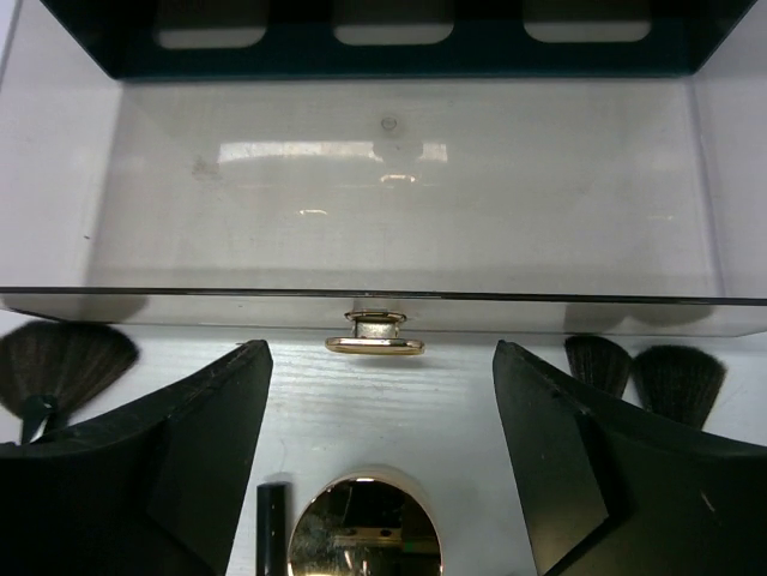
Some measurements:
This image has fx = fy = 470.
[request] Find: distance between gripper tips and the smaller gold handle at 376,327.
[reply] 1.5 in
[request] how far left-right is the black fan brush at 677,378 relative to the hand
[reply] 5.3 in to the right
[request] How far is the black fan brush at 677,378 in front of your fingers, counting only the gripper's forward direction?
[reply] 1.0 in
